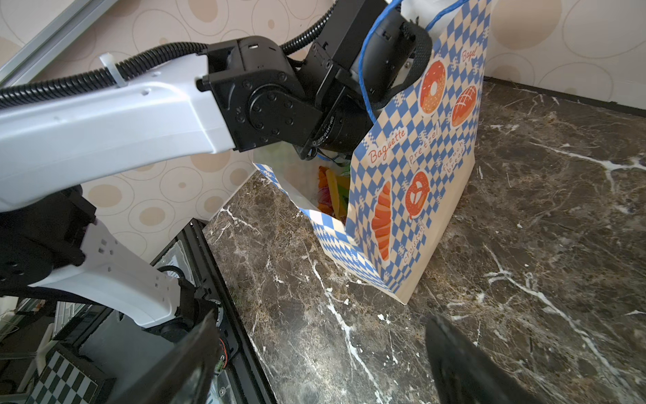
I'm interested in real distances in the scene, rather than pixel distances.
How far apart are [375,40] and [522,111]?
423 mm

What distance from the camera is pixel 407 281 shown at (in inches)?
11.78

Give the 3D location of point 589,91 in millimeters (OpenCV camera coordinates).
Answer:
(473, -183, 400)

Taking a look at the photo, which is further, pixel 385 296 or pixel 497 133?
pixel 497 133

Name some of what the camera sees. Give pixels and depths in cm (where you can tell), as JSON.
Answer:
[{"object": "blue cord handle", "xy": [361, 75]}, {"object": "bag", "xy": [415, 195], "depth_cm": 25.8}]

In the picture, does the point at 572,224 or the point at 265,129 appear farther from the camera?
the point at 572,224

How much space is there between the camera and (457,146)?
0.29 meters

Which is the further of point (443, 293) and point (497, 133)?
point (497, 133)

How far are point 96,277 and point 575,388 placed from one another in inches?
21.80

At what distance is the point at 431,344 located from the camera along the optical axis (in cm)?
9.1

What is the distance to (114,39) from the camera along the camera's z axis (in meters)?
0.43

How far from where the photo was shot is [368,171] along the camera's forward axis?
0.19 metres

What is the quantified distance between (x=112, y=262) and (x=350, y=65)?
1.123ft

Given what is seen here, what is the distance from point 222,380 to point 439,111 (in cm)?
54.8

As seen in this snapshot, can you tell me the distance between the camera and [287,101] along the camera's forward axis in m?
0.17

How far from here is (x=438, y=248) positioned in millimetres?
381

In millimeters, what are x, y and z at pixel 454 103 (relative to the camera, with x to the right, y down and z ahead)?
(146, -102, 252)

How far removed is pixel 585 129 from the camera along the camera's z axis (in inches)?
14.51
